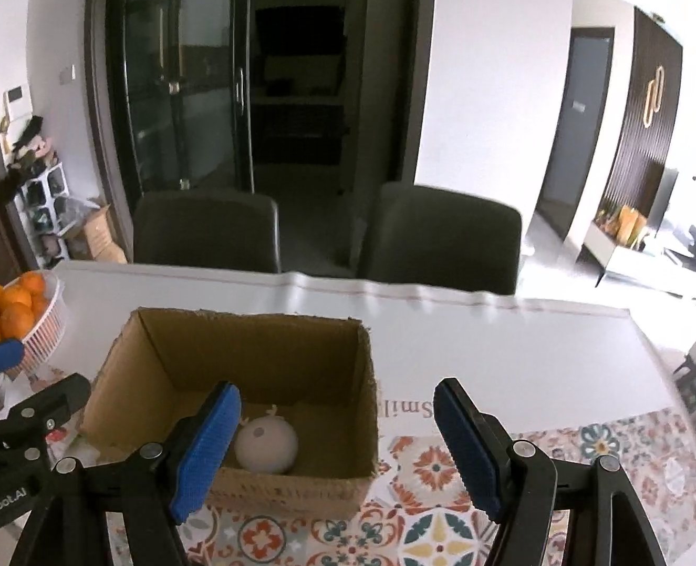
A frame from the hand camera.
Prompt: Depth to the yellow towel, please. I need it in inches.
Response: I can't tell, because I don't see any yellow towel.

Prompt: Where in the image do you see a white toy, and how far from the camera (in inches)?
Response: (268, 445), 11.2 in

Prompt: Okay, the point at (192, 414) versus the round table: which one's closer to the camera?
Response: I can't find the round table in this picture.

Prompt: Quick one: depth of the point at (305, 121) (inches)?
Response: The point at (305, 121) is at a depth of 113.3 in.

